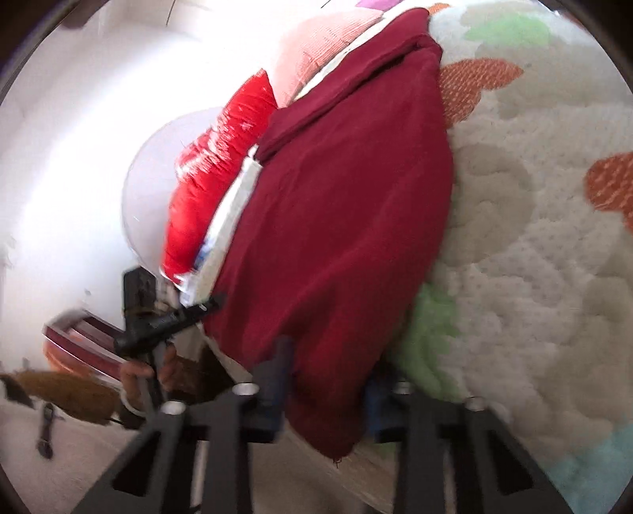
[INFO] pixel (141, 195) distance from lens: 1276 millimetres.
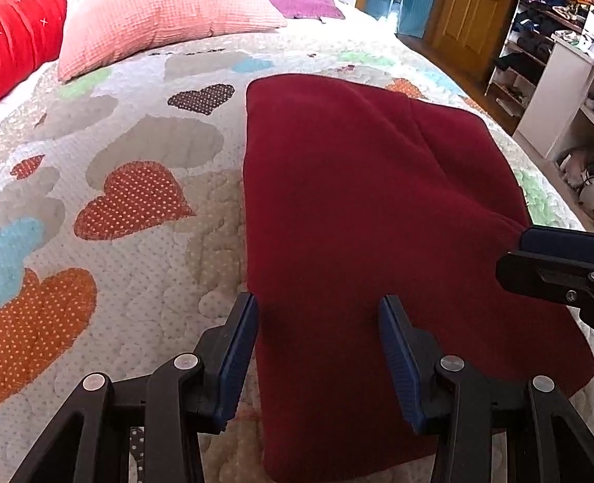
[INFO] pixel (468, 233) distance from lens: 149 millimetres.
